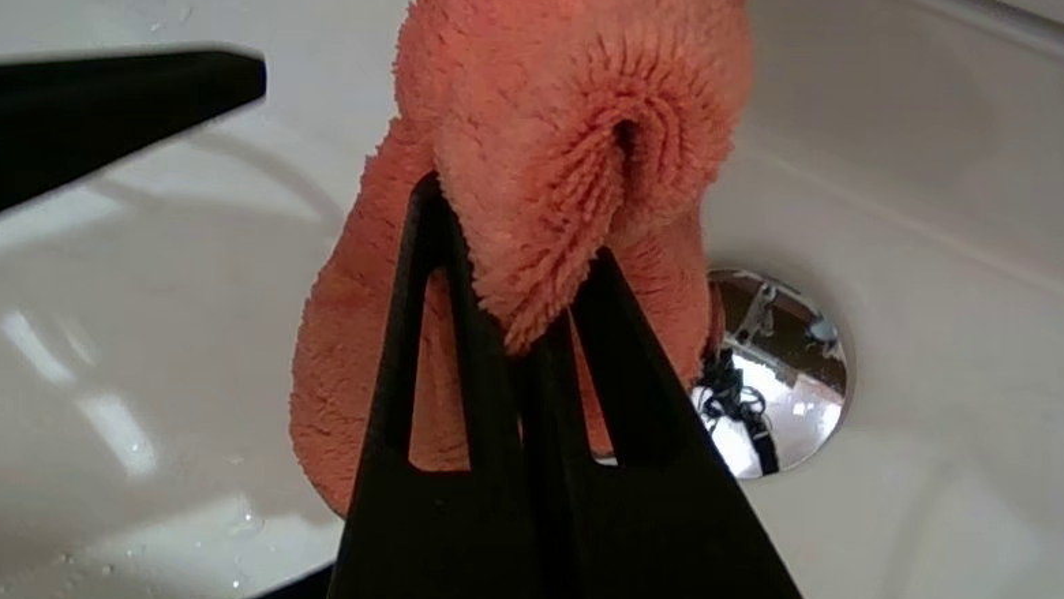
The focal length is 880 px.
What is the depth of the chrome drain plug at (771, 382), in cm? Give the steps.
True span ≈ 5.9 cm
Opposite edges: (756, 479), (787, 285)
Span in the image = sqrt((787 - 756)^2 + (479 - 285)^2) = 196 px
Depth = focal length * true span / span in the image = 880 * 5.9 / 196 = 26.5 cm
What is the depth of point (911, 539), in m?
0.253
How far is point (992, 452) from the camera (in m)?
0.249
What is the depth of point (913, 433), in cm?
25.5
